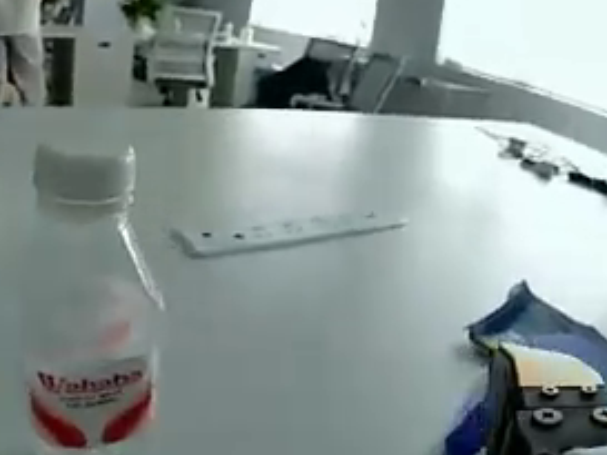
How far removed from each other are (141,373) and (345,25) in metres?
3.69

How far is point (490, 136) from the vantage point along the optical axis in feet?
4.52

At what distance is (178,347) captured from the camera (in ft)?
1.03

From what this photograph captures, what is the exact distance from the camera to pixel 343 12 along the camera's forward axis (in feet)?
11.29

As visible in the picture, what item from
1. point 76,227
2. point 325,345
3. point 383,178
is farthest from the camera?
point 383,178

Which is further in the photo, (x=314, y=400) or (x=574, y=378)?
(x=314, y=400)

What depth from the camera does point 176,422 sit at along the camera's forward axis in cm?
25.4

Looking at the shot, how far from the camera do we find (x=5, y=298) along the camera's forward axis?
303mm

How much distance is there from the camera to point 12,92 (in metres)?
2.07

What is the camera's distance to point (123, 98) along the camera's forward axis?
292.1 centimetres

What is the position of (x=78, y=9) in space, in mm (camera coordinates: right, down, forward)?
(-2535, -2497, 4546)

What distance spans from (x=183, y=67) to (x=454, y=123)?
87.86 inches

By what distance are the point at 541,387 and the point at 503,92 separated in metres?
2.70

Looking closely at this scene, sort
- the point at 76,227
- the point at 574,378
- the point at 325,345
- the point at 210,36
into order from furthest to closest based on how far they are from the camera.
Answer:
the point at 210,36
the point at 325,345
the point at 76,227
the point at 574,378

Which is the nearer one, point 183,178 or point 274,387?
point 274,387

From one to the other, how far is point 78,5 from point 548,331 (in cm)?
563.2

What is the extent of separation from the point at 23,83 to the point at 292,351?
245.5 centimetres

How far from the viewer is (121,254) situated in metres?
0.14

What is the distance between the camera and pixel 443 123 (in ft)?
4.71

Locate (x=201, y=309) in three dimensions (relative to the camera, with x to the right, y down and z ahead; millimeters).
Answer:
(-78, 66, 361)

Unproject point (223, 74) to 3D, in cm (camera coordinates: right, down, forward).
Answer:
(-57.4, -112.9, 330.7)

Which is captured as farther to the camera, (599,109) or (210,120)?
(599,109)

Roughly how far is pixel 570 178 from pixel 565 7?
1.63m
